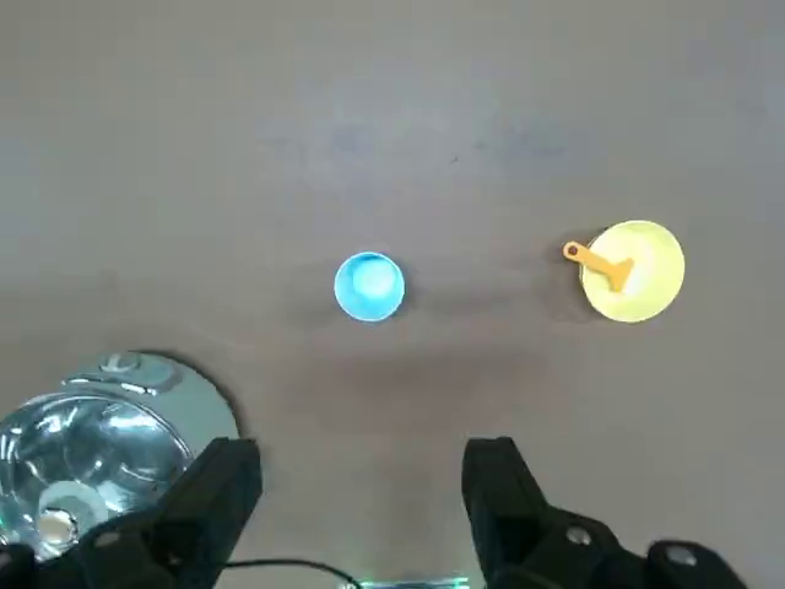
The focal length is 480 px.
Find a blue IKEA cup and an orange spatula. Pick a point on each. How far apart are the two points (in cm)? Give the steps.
Blue IKEA cup: at (367, 286), depth ≈ 59.1 cm
Orange spatula: at (597, 261), depth ≈ 55.6 cm
Gap across the image ≈ 27.4 cm
Depth gap = 59.1 - 55.6 = 3.5 cm
Total distance = sqrt(gap across the image^2 + depth gap^2) = sqrt(27.4^2 + 3.5^2) = 27.6 cm
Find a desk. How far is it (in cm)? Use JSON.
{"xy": [393, 111], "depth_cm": 56.1}
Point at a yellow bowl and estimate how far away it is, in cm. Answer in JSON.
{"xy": [645, 288], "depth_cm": 58.8}
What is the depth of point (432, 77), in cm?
55.4
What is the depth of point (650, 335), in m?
0.609
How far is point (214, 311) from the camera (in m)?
0.612
